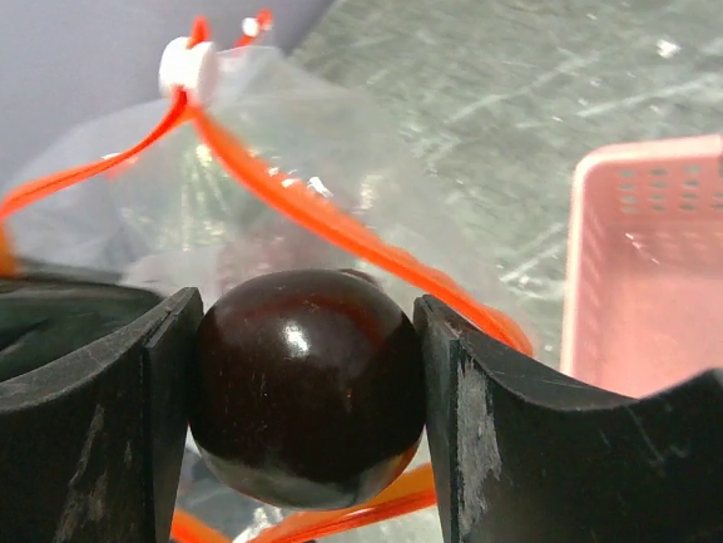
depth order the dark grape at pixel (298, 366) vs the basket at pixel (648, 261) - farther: The basket
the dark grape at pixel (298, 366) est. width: 2.3 inches
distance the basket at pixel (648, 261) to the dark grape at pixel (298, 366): 11.2 inches
